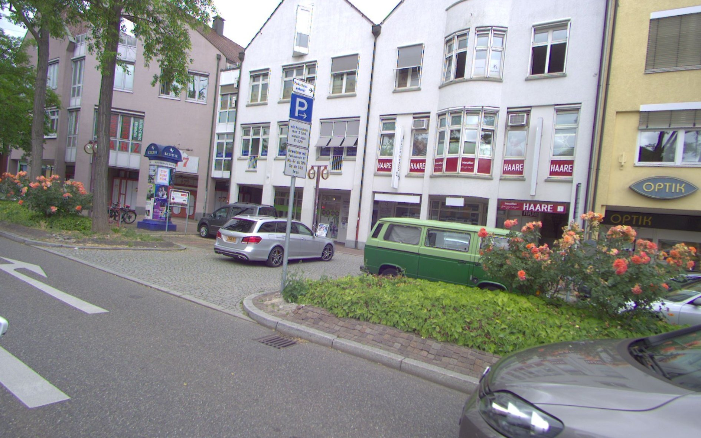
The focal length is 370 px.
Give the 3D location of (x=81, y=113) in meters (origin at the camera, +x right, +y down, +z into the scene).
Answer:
(-19.05, -7.19, 26.22)

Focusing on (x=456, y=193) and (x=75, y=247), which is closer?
(x=75, y=247)

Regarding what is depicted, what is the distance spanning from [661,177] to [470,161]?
6.78m

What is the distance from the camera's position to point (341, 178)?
2040cm

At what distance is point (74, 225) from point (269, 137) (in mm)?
12832

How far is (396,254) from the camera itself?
9274 millimetres

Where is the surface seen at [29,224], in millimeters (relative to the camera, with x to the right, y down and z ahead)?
(-10522, 180, 12068)

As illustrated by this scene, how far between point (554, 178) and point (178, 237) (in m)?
16.6

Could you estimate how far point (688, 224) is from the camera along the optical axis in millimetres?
14604

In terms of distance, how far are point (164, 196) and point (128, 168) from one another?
442 inches

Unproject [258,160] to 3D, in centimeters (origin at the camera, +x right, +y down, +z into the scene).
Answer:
(-590, -360, 2372)

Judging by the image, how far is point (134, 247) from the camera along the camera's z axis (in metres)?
11.1

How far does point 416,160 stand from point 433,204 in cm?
320

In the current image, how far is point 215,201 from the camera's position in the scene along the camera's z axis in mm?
30316

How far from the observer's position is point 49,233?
1059 centimetres

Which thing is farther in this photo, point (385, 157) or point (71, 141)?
point (71, 141)

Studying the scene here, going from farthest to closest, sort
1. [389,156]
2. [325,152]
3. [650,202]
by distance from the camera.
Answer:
[325,152], [389,156], [650,202]

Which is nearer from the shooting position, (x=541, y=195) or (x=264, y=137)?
(x=541, y=195)

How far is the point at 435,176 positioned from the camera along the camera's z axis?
1730 centimetres

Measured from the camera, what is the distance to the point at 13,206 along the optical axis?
49.6 ft

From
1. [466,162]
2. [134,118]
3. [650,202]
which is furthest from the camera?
[134,118]

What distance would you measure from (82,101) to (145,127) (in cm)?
438

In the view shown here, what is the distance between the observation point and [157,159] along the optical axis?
59.5ft
